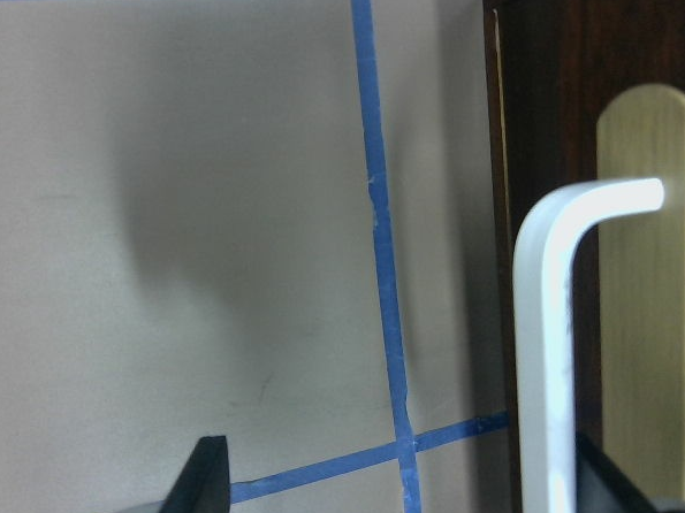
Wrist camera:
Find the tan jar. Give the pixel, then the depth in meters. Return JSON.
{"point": null, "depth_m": null}

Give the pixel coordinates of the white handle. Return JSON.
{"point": [545, 357]}

